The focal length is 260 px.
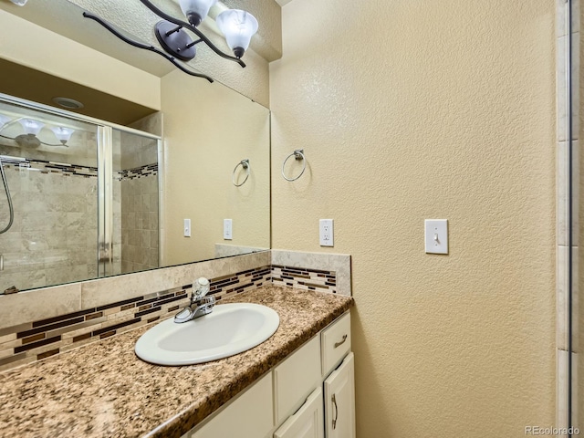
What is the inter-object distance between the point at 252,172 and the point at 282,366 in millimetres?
972

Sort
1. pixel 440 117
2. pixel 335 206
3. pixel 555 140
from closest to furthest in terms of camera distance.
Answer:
pixel 555 140 → pixel 440 117 → pixel 335 206

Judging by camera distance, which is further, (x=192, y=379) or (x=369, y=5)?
(x=369, y=5)

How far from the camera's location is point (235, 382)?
0.58 metres

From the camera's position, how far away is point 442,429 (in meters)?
0.99

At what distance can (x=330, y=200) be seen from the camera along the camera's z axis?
48.8 inches

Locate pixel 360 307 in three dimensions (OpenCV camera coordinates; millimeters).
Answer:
(308, 398, 1164)

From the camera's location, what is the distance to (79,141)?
32.5 inches

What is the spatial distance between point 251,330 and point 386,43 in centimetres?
129

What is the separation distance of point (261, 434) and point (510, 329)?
2.82 ft

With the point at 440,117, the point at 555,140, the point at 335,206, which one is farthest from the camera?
the point at 335,206

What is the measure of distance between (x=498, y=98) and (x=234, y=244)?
121 centimetres

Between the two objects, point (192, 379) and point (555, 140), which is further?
point (555, 140)

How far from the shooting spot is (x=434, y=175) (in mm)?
996

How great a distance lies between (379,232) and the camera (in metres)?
1.11

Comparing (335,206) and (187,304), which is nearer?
(187,304)

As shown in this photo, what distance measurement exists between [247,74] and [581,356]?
5.50ft

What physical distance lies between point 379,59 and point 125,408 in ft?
4.58

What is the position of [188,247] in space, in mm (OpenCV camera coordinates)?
(-436, 121, 1094)

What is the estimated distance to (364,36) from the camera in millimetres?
1153

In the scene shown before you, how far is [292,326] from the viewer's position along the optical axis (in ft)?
2.86

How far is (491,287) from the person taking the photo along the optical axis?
91 centimetres

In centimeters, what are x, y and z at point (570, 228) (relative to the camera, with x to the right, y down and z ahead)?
(82, 3, 77)
